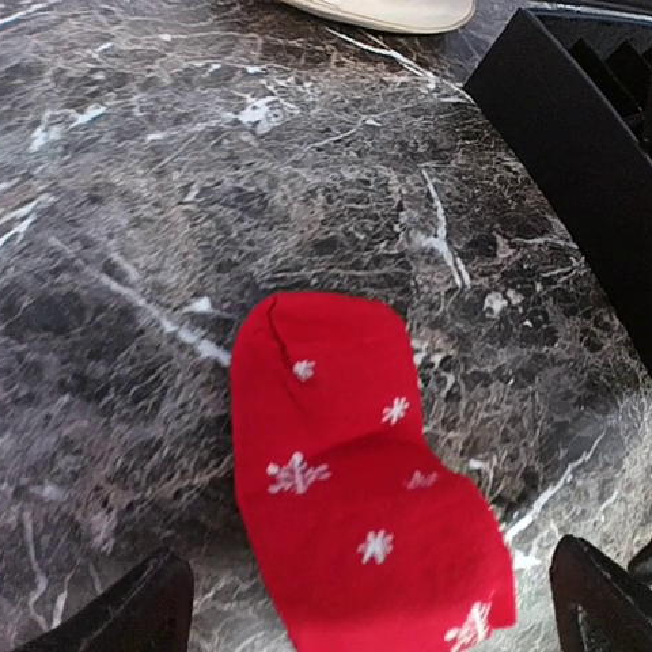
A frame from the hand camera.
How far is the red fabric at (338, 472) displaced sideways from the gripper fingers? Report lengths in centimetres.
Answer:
Left by 1.1 centimetres.
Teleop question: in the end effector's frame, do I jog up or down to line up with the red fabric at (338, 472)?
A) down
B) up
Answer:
A
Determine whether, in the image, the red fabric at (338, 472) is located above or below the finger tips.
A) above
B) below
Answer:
A
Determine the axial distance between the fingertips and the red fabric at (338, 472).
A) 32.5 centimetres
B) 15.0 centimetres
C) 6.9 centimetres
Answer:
C
